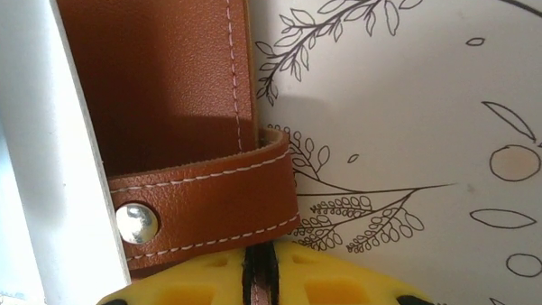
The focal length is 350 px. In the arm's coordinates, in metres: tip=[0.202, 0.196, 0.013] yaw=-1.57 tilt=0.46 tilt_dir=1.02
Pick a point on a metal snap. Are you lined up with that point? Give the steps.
Metal snap: at (137, 223)
Going straight down, the gripper lands at: (260, 257)
Error right in the picture ≈ -0.017 m
Error up in the picture ≈ 0.020 m
Picture right, in the arm's axes = (cos(yaw), sin(yaw)) = (cos(-1.57), sin(-1.57)) = (0.001, -1.000)
Picture up, in the arm's axes = (-sin(yaw), cos(yaw)) = (1.000, 0.001)
Move = error right * picture right + error up * picture up = -0.017 * (0.001, -1.000) + 0.020 * (1.000, 0.001) = (0.020, 0.017) m
New position = tip + move = (0.202, 0.196) + (0.020, 0.017) = (0.222, 0.213) m
Length of the move = sqrt(0.020^2 + 0.017^2) = 0.026 m
Lined up (within 0.02 m)? 0.026 >= 0.02, so no
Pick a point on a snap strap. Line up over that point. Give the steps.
Snap strap: at (200, 206)
Going straight down, the gripper lands at: (260, 257)
Error right in the picture ≈ -0.006 m
Error up in the picture ≈ 0.022 m
Picture right, in the arm's axes = (cos(yaw), sin(yaw)) = (cos(-1.57), sin(-1.57)) = (0.001, -1.000)
Picture up, in the arm's axes = (-sin(yaw), cos(yaw)) = (1.000, 0.001)
Move = error right * picture right + error up * picture up = -0.006 * (0.001, -1.000) + 0.022 * (1.000, 0.001) = (0.022, 0.006) m
New position = tip + move = (0.202, 0.196) + (0.022, 0.006) = (0.224, 0.202) m
Length of the move = sqrt(0.022^2 + 0.006^2) = 0.023 m
Lined up already (within 0.02 m)? 0.023 >= 0.02, so no
